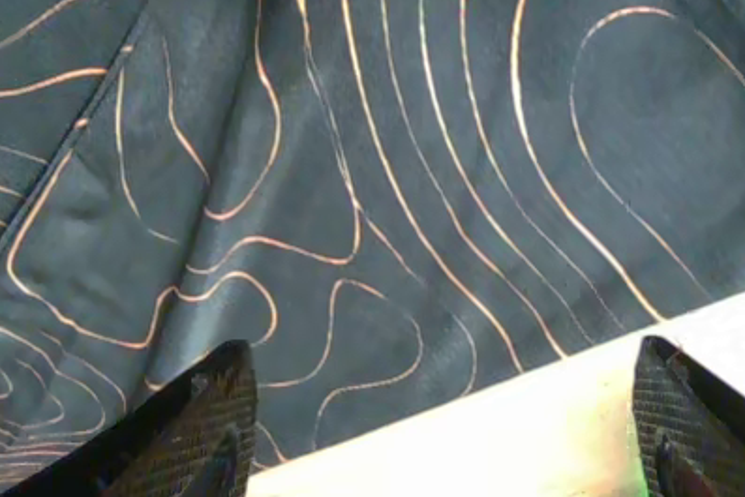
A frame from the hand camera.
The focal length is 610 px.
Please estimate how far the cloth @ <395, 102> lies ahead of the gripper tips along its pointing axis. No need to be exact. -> 0.05 meters
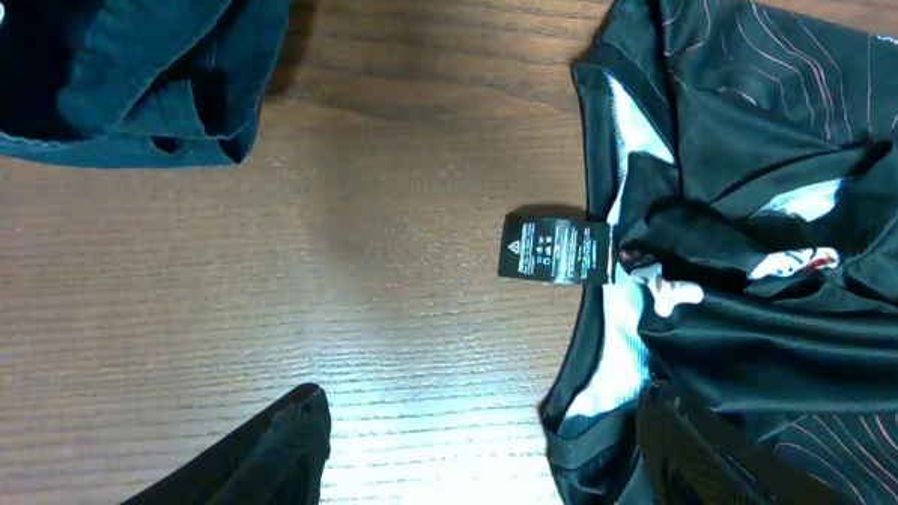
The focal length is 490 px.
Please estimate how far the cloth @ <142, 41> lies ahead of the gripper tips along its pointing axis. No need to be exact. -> 0.09 meters
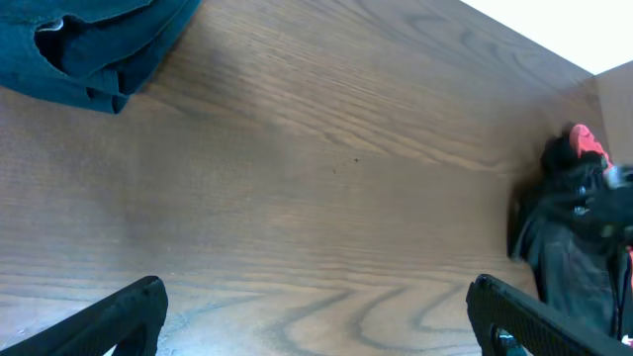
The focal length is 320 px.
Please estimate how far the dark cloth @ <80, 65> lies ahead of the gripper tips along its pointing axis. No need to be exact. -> 0.17 meters
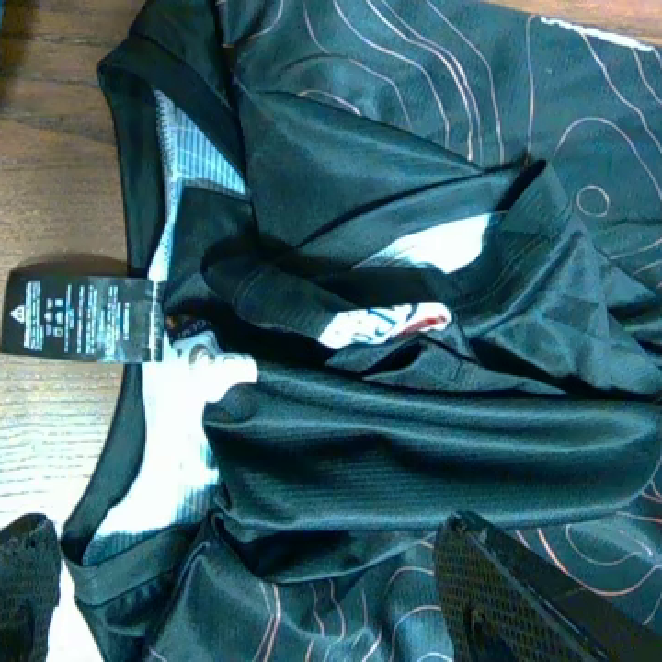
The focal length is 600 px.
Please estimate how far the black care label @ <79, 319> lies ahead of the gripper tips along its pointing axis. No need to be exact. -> 0.12 meters
